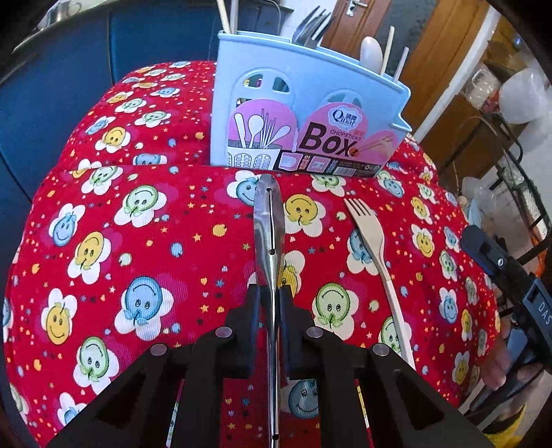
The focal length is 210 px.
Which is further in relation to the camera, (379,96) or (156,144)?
(156,144)

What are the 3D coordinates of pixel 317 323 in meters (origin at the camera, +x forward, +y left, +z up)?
(0.123, -0.029, -0.054)

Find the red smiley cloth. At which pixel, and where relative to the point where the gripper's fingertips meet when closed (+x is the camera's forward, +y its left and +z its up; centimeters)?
[138,241], offset (-0.9, 8.8, 3.1)

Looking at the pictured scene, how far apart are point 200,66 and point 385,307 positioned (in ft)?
1.48

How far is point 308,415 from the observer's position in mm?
91

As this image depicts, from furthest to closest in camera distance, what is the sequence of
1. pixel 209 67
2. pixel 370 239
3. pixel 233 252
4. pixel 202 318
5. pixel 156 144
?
1. pixel 209 67
2. pixel 156 144
3. pixel 370 239
4. pixel 233 252
5. pixel 202 318

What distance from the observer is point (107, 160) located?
0.16m

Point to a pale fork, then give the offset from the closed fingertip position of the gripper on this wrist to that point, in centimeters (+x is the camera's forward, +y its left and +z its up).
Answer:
[370,234], offset (2.9, -8.1, 3.6)

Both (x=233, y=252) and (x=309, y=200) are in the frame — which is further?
(x=309, y=200)

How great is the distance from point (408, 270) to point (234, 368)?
16.5 cm

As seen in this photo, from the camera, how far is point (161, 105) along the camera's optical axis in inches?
7.92

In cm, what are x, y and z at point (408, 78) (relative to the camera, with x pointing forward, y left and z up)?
(87.9, -90.1, 103.4)

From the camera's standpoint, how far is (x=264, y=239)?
125mm

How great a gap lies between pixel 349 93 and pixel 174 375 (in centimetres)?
19.1

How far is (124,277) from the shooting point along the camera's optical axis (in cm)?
11.0

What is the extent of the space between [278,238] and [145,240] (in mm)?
87

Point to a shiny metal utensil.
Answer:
[268,221]

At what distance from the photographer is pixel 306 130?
14.9 cm

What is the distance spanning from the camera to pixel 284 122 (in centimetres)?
14.0

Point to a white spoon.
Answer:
(370, 53)

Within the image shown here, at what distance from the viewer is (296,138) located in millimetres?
155
